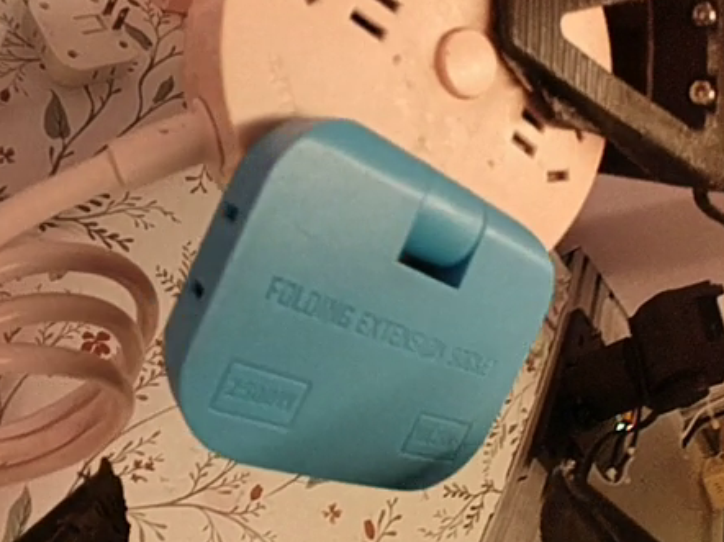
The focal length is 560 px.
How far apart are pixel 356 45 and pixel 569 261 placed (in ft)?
1.843

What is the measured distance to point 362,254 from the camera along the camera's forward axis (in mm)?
83

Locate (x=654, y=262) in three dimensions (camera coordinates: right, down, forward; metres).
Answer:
(0.354, -0.005, 0.616)

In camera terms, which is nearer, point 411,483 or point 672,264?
point 411,483

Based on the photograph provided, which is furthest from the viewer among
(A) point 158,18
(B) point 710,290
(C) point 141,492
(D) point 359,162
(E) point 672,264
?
(E) point 672,264

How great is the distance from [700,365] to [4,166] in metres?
0.455

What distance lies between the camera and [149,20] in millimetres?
327

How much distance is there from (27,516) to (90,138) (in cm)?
18.8

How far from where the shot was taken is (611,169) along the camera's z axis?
0.167 m

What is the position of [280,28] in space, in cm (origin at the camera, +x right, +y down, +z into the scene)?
(-1.3, -4.0, 8.5)

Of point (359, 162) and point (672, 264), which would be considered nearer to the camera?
point (359, 162)

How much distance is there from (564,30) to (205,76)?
3.11 inches

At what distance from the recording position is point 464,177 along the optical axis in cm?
11.0

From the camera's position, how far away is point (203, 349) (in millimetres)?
75

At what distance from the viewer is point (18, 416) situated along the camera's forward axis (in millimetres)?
188

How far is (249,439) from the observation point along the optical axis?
3.25 inches

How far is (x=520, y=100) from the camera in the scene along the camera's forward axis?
4.44 inches

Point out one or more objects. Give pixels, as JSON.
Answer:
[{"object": "white cord", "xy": [79, 190]}]
